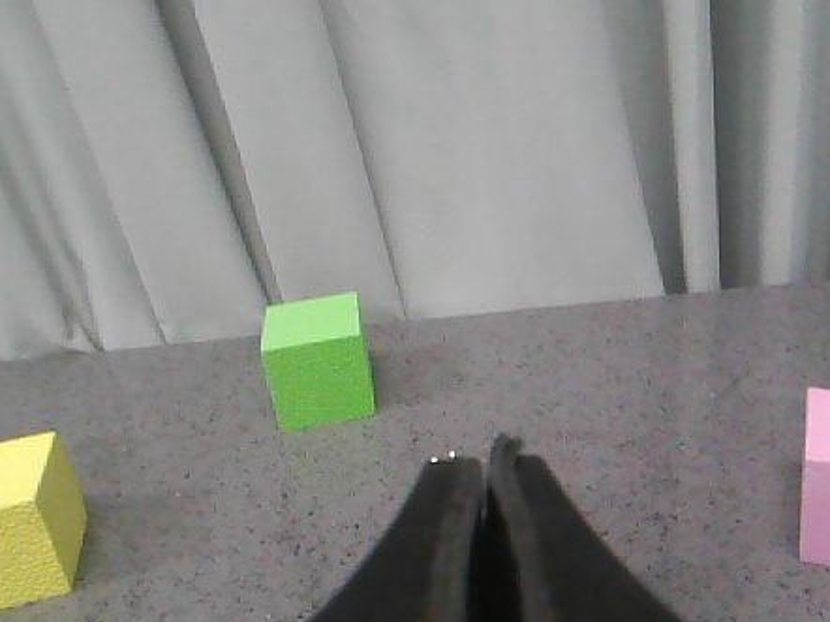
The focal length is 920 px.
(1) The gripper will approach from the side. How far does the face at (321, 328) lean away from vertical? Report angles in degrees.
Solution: 88 deg
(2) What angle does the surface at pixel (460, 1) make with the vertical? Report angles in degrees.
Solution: 4 deg
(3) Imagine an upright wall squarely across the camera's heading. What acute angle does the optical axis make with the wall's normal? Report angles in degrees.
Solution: 26 deg
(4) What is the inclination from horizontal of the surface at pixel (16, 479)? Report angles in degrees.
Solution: 0 deg
